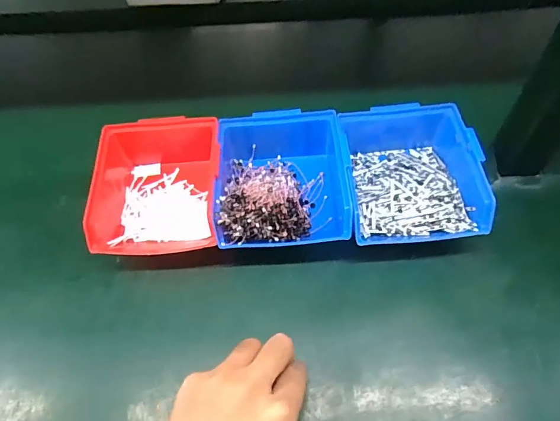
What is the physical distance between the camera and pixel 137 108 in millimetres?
1194

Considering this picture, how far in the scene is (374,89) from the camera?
119.0cm

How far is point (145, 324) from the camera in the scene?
38.0cm

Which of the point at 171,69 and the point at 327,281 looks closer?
the point at 327,281

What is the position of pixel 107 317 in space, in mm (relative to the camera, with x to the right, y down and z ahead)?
(-167, 103, 381)

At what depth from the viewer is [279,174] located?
42.8 cm

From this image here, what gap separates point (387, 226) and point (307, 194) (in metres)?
0.089

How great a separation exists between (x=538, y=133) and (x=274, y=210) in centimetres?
24.9

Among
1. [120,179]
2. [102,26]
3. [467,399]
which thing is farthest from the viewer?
[102,26]

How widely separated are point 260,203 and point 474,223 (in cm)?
19.6

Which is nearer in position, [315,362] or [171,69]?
[315,362]

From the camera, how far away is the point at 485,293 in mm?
359

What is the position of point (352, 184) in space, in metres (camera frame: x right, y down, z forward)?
(0.067, -0.024, 0.362)

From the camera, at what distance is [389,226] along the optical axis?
38.1 centimetres

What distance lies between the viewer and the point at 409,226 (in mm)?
380

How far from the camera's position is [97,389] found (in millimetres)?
352

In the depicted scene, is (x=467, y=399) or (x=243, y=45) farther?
(x=243, y=45)

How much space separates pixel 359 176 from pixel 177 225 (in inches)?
7.79

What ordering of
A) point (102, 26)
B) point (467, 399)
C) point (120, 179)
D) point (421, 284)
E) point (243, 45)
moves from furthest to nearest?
1. point (243, 45)
2. point (102, 26)
3. point (120, 179)
4. point (421, 284)
5. point (467, 399)

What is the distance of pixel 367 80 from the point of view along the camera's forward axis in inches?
46.64

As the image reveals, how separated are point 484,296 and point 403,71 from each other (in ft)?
3.027

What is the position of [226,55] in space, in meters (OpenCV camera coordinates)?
(-0.162, -0.467, 1.191)

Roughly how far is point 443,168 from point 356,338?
0.665 ft
